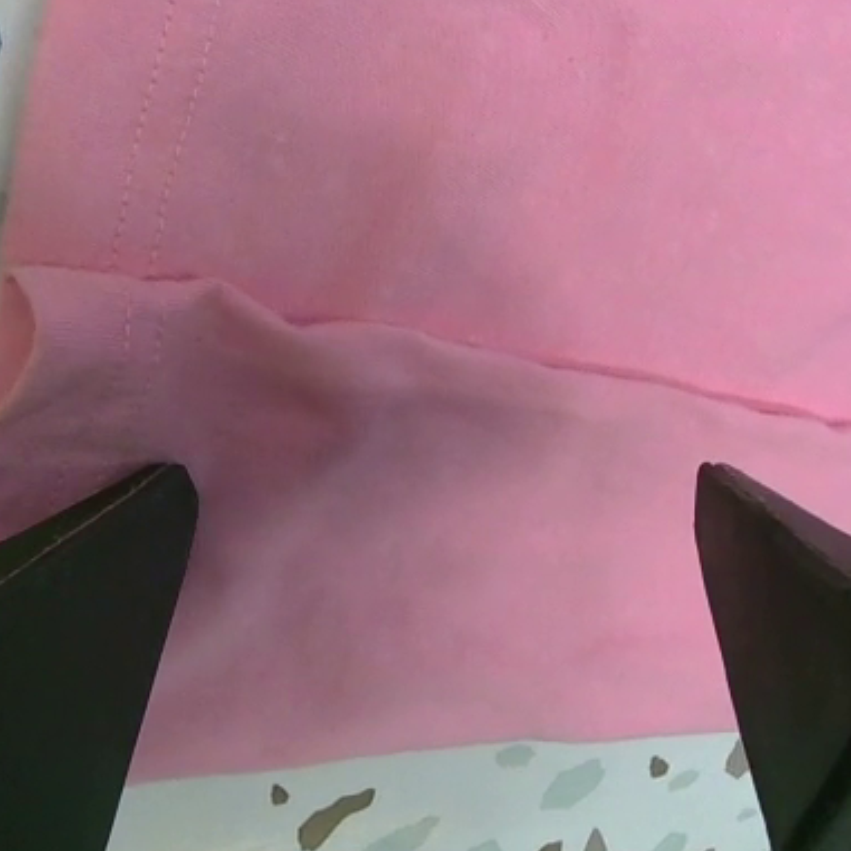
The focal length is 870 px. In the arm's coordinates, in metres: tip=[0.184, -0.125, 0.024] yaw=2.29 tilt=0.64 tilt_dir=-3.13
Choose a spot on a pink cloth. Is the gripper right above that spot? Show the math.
Pink cloth: at (508, 157)
Going straight down, the gripper lands at: (397, 435)
Offset right in the picture ≈ 0.024 m
Offset up in the picture ≈ 0.050 m
Picture right, in the arm's axes = (cos(yaw), sin(yaw)) = (cos(2.29), sin(2.29)) = (-0.659, 0.752)
Picture up, in the arm's axes = (-sin(yaw), cos(yaw)) = (-0.752, -0.659)
Move = offset right × picture right + offset up × picture up = 0.024 × (-0.659, 0.752) + 0.050 × (-0.752, -0.659) = (-0.053, -0.015) m
Goal = tip + move = (0.184, -0.125) + (-0.053, -0.015) = (0.131, -0.140) m
Distance to move = √((-0.053)² + (-0.015)²) = 0.055 m
Lined up (within 0.02 m)? 0.055 ≥ 0.02, so no
